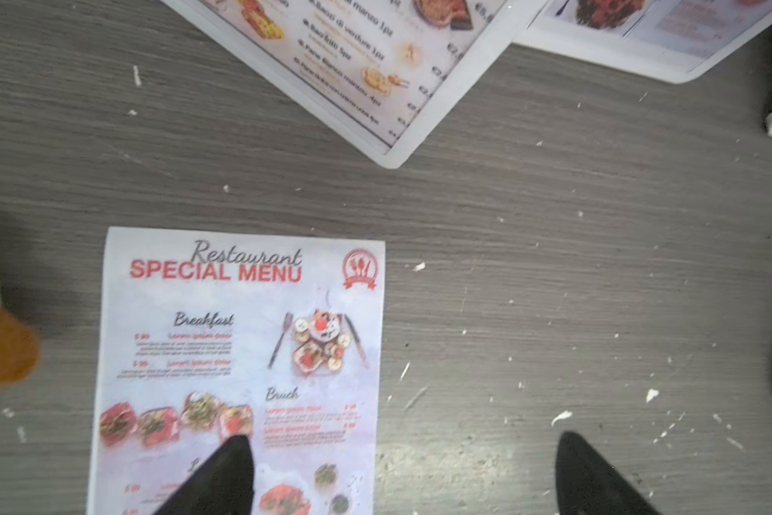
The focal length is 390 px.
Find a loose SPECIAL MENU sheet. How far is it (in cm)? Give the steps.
Location: (238, 360)
Edges: (94, 408), (377, 423)
Span in pixels = √((377 - 94)² + (423 - 408)²) = 283 px
Real span ≈ 13.7 cm
Depth = focal length × real span / span in pixels = 390 × 13.7 / 283 = 18.9 cm
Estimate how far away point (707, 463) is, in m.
0.28
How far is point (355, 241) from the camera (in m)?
0.22
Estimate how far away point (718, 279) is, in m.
0.29
